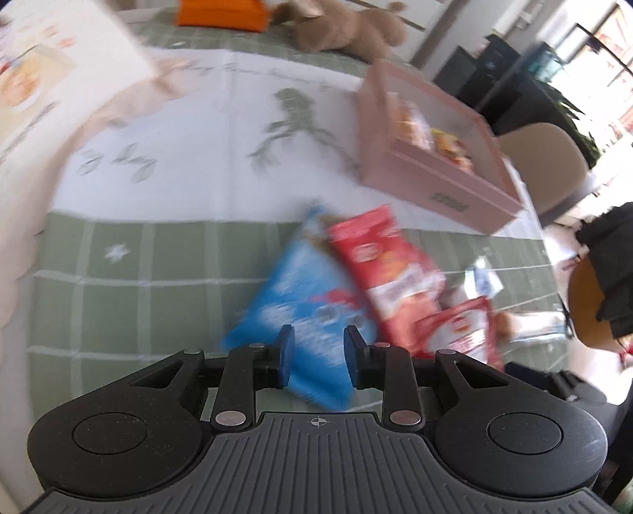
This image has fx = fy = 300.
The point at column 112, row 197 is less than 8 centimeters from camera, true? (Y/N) N
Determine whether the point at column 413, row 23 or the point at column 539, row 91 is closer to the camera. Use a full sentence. The nearer to the camera, of the point at column 413, row 23 and the point at column 539, row 91, is the point at column 413, row 23.
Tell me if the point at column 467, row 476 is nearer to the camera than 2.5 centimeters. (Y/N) N
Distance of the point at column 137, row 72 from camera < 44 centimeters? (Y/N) Y
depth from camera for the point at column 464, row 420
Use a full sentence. The z-distance from the camera to the point at column 464, row 420 is 5.6 centimeters.
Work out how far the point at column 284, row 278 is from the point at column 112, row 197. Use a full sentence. The distance of the point at column 284, row 278 from the point at column 112, row 197 is about 15.0 centimeters.
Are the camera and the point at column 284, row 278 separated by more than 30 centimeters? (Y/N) N
